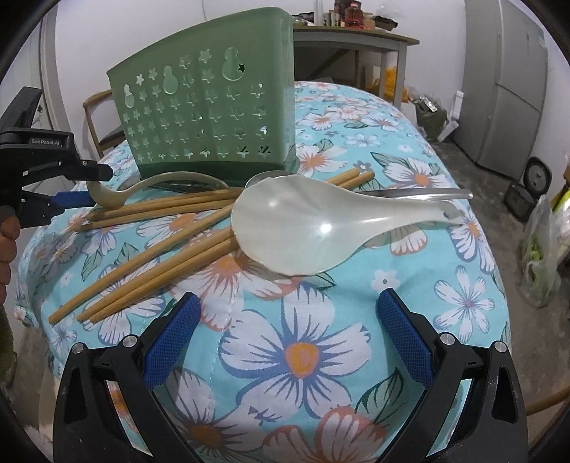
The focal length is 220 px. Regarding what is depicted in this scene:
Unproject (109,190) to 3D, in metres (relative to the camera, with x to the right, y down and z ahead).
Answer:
(-0.176, -0.043, 0.155)

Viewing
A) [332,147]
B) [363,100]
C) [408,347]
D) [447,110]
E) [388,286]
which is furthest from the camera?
[447,110]

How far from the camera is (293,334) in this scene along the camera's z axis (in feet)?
0.305

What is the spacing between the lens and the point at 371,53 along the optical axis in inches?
48.80

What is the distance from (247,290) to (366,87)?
1841 mm

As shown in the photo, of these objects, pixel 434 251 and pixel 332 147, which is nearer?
pixel 434 251

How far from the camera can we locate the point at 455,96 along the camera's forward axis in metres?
1.249

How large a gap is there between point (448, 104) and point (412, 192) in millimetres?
2227

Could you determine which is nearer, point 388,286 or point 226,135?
point 388,286

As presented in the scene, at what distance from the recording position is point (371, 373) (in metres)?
0.080

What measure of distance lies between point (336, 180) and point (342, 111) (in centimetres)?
21.1

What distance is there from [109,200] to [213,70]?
15.8 centimetres

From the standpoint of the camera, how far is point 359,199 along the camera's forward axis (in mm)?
136

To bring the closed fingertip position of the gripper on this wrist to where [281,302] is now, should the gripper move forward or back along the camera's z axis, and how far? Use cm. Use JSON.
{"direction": "back", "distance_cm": 2.5}

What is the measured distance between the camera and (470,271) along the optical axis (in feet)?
0.350

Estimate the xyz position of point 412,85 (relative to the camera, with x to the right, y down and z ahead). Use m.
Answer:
(1.076, -1.327, 1.390)

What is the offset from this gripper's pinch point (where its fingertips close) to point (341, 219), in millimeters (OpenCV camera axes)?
(30, -45, 4)

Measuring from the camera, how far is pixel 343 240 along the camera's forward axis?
0.126m

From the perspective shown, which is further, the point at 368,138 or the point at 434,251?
the point at 368,138

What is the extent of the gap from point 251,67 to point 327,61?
1.721 metres

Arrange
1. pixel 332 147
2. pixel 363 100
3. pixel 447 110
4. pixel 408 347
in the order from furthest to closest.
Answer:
1. pixel 447 110
2. pixel 363 100
3. pixel 332 147
4. pixel 408 347

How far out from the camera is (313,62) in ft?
4.356

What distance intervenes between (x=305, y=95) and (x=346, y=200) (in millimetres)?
388

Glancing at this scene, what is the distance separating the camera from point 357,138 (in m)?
0.230

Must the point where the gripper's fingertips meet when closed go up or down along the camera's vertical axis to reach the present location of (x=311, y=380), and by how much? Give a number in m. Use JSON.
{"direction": "down", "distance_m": 0.027}

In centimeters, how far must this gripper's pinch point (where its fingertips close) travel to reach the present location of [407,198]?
10.6

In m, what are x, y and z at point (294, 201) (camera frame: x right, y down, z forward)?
(0.002, -0.021, 0.137)
